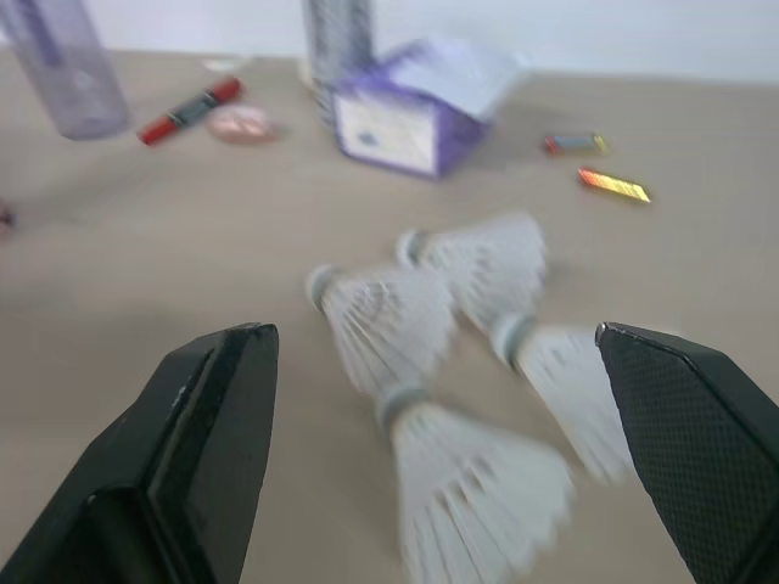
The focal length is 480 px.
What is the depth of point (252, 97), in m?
0.516
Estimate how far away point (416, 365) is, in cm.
22.7
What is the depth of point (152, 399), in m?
0.065
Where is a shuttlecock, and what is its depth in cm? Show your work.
Pixel: (491, 262)
Endpoints: (467, 229), (484, 332)
Apparent span = √((484 - 467)² + (332 - 229)²) = 104 px
Actual span ≈ 5.3 cm
Depth = focal length × actual span / apparent span = 480 × 5.3 / 104 = 24.5 cm
